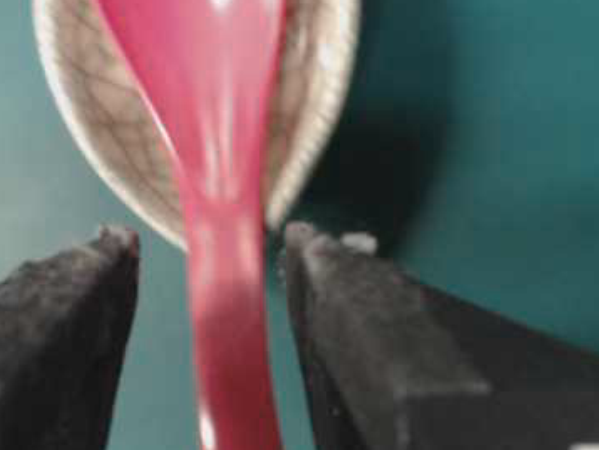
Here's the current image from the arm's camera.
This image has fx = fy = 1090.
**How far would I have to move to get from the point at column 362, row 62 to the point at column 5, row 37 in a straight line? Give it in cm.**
8.2 centimetres.

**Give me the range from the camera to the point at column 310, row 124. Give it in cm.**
20.2 centimetres.

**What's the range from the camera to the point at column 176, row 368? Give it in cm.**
21.8 centimetres.

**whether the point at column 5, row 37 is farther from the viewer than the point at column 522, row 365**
Yes.

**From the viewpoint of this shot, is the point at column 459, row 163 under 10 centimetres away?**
No.

